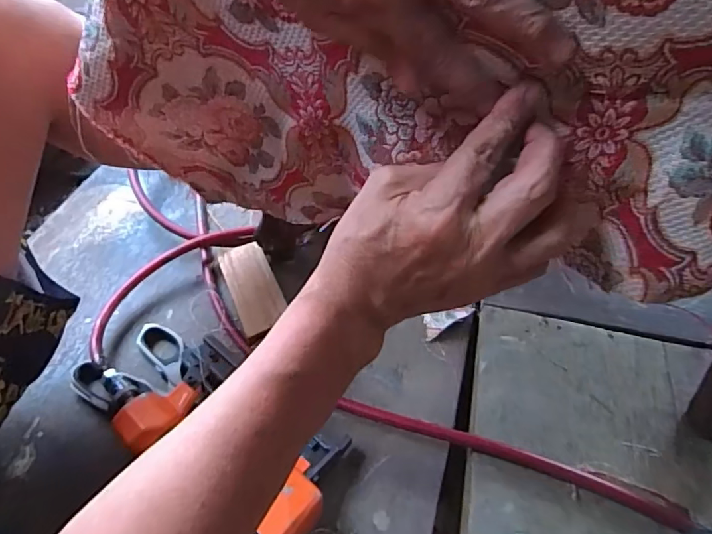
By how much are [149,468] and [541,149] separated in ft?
0.834

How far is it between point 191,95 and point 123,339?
1.031ft

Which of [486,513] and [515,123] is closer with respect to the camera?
[515,123]

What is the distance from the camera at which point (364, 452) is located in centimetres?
49.4

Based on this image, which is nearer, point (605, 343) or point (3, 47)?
point (3, 47)

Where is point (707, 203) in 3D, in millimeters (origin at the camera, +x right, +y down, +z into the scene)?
(184, -33, 271)

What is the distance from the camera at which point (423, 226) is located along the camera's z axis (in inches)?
9.71

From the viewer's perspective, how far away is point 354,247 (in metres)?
0.270

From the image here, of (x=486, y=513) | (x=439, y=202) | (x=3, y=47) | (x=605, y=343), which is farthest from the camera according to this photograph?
(x=605, y=343)

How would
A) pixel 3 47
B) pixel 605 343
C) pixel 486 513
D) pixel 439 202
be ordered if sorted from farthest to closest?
1. pixel 605 343
2. pixel 486 513
3. pixel 3 47
4. pixel 439 202

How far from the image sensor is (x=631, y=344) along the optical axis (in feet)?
1.859

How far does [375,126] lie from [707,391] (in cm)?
39.7

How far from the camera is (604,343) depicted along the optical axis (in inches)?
22.27

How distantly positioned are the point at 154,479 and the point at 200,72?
0.267 metres

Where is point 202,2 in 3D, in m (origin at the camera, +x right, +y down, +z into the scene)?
(-0.098, -0.168, 0.315)

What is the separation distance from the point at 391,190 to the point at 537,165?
74 mm

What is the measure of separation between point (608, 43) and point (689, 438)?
0.431 metres

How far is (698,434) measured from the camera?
0.503 meters

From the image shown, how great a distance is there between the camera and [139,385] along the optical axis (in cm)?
50.0

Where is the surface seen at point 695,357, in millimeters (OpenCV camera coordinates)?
(367, 98, 563)

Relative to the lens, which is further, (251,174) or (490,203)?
(251,174)

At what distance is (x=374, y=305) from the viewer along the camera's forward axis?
280 mm

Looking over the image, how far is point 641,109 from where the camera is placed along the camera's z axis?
0.261m
